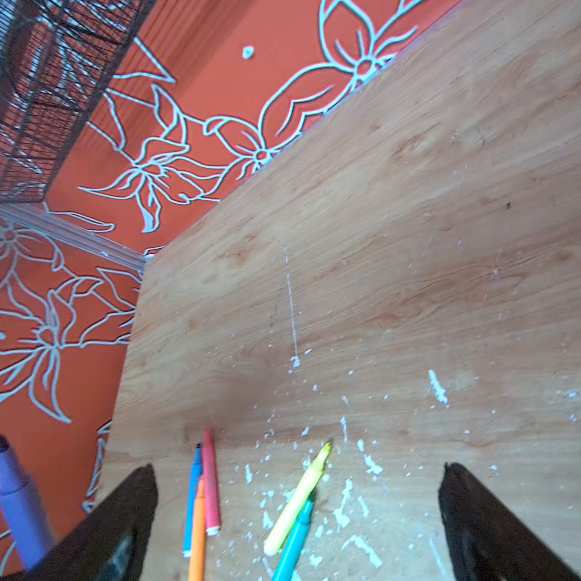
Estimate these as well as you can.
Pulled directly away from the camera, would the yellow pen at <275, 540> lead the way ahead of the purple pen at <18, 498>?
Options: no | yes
yes
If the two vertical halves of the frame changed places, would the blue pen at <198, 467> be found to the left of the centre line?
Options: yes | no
no
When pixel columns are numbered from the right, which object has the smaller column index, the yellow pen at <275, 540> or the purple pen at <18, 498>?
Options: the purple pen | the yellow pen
the yellow pen
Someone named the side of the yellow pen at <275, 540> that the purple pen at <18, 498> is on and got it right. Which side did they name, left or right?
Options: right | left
left
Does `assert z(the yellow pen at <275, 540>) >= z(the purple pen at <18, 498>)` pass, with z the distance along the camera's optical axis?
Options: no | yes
yes
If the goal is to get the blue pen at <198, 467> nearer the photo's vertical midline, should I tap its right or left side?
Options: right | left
left
